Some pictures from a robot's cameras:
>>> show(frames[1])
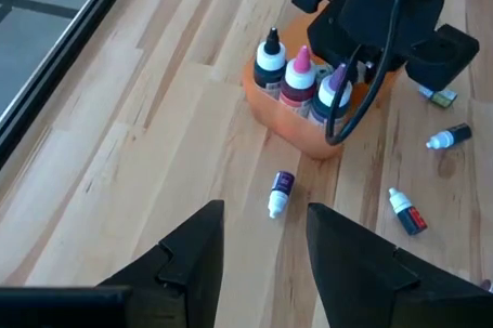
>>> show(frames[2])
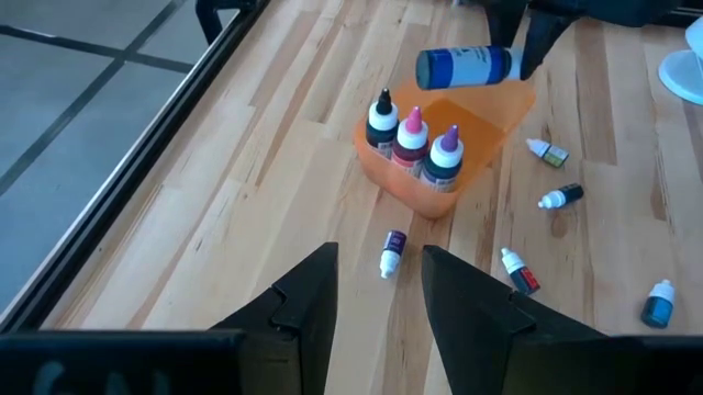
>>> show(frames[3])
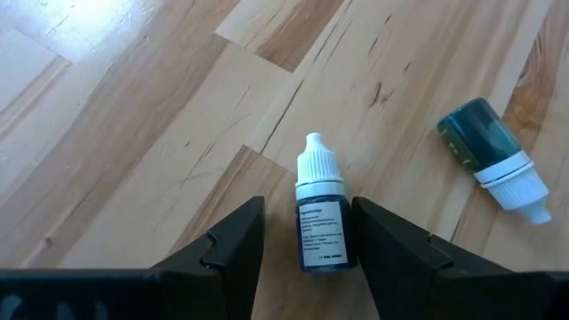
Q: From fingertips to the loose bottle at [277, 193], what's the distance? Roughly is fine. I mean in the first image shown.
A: 24cm
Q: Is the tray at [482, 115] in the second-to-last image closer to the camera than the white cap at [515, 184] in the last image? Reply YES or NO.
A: NO
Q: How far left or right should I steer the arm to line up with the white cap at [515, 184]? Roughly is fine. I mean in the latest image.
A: 7cm to the right
